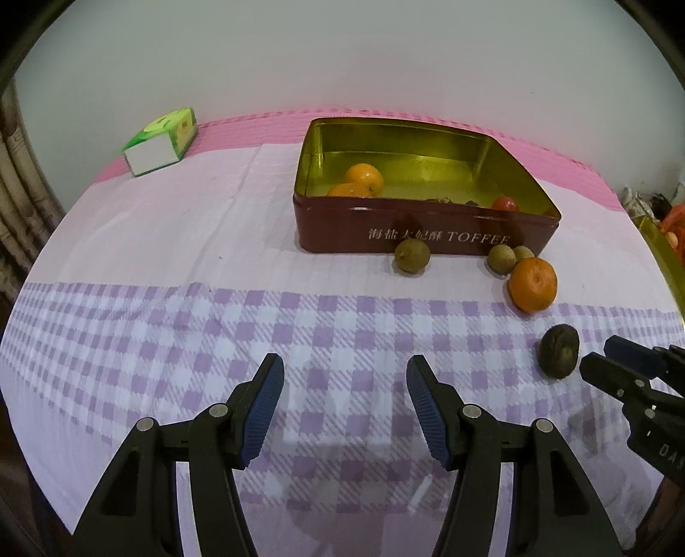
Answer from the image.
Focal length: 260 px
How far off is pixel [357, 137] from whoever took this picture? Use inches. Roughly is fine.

11 in

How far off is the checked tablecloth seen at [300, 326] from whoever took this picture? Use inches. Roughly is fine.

7 in

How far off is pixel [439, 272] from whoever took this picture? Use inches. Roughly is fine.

8 in

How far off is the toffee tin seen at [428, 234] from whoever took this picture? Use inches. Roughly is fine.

7 in

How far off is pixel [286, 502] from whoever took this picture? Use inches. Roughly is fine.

4 in

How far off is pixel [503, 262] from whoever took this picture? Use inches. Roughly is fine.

7 in

